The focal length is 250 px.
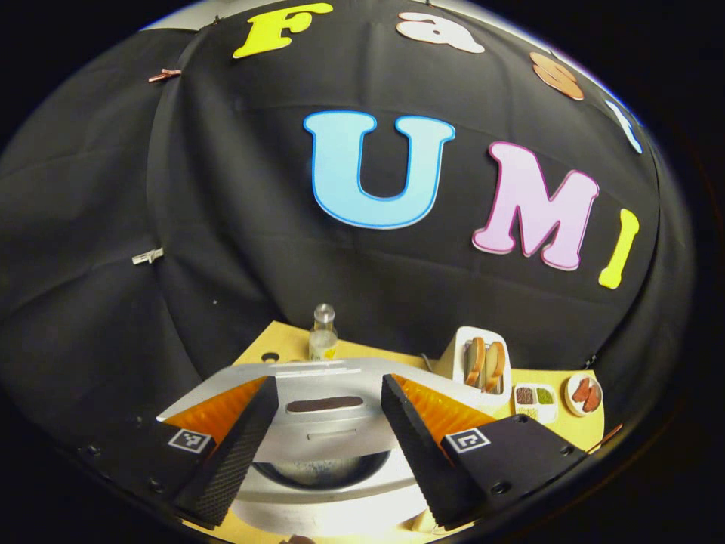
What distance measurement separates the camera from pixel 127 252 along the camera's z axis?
442 millimetres

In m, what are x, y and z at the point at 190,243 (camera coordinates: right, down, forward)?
(-0.503, -0.101, 0.580)

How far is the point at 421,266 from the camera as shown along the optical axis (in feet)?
1.84

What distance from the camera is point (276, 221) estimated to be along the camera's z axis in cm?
54.8

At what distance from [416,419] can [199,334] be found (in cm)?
86.2

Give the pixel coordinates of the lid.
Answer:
(324,393)

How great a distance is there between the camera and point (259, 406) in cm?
10.2

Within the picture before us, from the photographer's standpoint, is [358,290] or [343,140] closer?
[343,140]

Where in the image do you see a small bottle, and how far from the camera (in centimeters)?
(323, 332), 46.4 centimeters

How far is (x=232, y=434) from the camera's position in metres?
0.07

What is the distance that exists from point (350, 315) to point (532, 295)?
0.51m

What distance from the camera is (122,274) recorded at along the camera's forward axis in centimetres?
43.3

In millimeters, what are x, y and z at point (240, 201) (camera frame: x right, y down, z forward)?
(-301, -207, 529)

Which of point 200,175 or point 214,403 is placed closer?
point 214,403

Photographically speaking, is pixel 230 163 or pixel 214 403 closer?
pixel 214 403

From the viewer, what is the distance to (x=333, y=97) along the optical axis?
42.3cm

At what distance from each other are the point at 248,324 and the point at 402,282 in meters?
0.50

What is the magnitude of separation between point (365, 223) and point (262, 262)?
289mm

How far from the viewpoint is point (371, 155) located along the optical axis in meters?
0.48
